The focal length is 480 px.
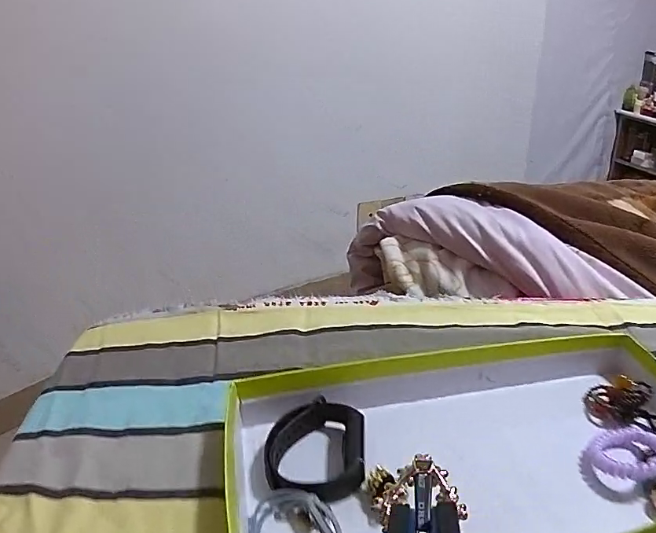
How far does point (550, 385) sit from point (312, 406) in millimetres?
164

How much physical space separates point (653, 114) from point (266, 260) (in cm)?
201.2

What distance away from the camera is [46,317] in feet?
3.520

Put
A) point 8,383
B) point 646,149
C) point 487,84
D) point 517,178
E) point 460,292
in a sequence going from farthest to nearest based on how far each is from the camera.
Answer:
point 646,149 → point 517,178 → point 487,84 → point 8,383 → point 460,292

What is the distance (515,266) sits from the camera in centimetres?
57.5

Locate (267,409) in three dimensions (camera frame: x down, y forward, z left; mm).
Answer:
(82, 272, 37)

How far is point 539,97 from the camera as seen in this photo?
170.9cm

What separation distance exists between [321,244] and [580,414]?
1203mm

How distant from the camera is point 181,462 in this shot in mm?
250

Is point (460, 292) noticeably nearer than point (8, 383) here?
Yes

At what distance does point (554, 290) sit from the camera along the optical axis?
0.532m

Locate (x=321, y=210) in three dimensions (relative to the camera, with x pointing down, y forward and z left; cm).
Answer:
(-16.4, 140.8, 2.1)

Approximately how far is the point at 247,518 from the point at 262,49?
3.855ft

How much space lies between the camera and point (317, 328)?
375 mm

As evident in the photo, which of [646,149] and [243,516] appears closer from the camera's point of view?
[243,516]

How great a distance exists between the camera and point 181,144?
1.140 meters

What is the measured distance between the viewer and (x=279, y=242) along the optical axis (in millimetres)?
1372

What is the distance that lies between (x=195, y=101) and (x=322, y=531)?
1.118 meters

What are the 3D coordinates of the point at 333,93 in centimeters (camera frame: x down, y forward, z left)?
(-48.6, 129.9, 0.2)

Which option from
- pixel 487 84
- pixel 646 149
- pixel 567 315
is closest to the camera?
pixel 567 315

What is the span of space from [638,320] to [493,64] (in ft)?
4.672

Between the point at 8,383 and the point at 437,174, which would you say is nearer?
the point at 8,383

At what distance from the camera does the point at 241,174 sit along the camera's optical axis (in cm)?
124.7
